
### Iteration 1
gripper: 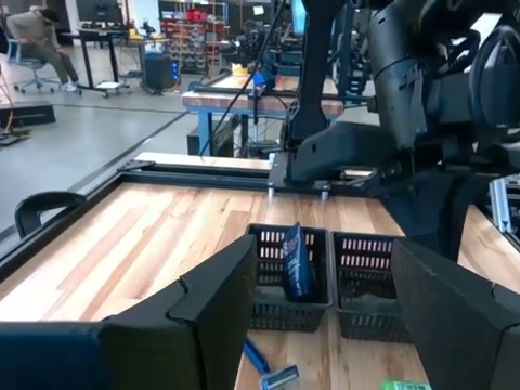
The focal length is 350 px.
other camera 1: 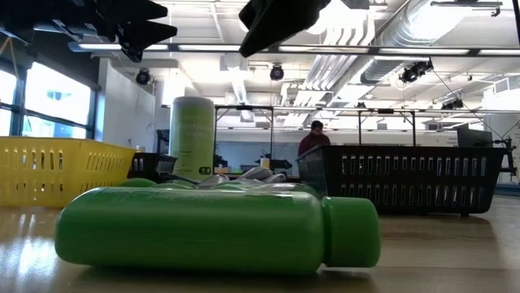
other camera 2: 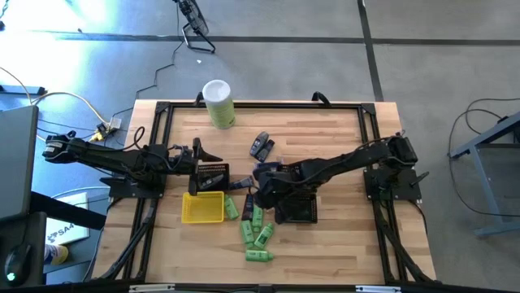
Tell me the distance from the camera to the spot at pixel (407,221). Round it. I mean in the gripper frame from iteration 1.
around 24 centimeters
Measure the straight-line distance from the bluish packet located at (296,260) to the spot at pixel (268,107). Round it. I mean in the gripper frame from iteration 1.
around 133 centimeters

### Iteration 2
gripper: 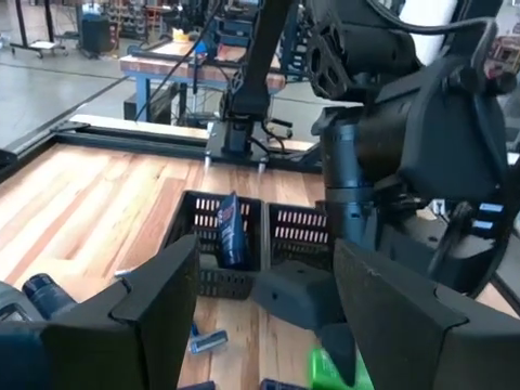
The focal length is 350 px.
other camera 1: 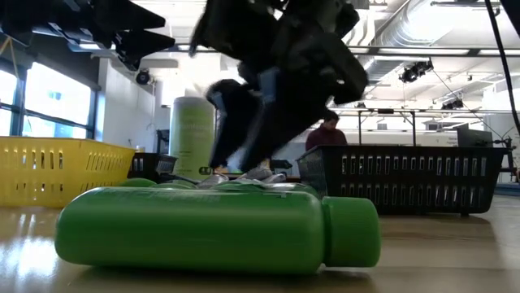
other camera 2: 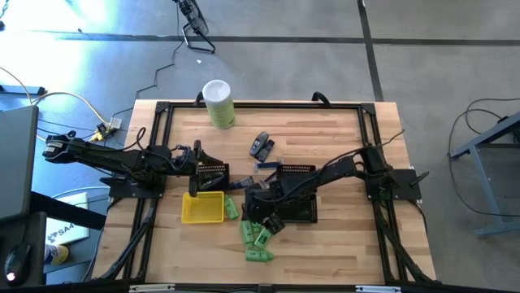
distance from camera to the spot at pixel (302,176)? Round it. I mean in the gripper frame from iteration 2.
around 71 centimeters
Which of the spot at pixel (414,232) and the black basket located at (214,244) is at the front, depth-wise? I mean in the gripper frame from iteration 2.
the spot at pixel (414,232)
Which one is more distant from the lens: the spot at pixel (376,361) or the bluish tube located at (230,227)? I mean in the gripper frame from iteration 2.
the bluish tube located at (230,227)
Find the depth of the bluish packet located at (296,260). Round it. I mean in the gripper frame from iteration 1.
around 43 centimeters
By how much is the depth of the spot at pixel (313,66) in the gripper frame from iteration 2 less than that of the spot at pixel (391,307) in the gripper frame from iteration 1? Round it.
9 centimeters
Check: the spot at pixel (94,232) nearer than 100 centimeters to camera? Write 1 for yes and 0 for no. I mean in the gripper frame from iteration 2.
1
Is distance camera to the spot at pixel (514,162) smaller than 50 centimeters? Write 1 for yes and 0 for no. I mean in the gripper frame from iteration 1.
1
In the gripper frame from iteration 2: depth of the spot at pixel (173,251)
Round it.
around 9 centimeters
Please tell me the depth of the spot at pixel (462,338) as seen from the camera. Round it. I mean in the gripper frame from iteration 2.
around 6 centimeters
